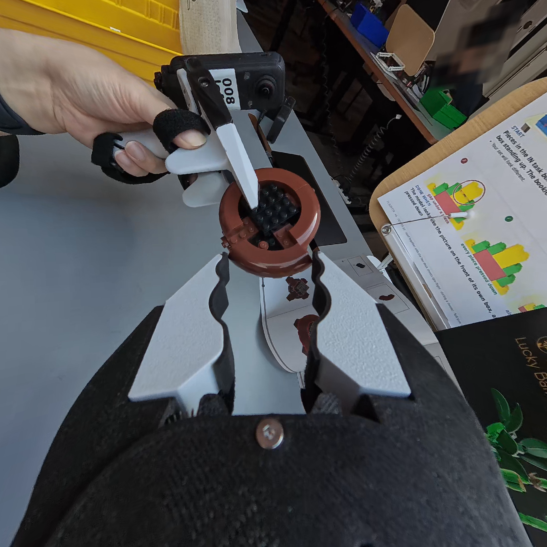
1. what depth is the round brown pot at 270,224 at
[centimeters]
17.0 centimeters
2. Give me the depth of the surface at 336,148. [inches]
95.4 inches
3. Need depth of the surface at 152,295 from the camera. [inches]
10.9 inches
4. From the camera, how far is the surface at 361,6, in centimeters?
168.0 centimeters
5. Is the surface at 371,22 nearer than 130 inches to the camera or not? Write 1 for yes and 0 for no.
1
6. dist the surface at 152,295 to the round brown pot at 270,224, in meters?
0.189 meters
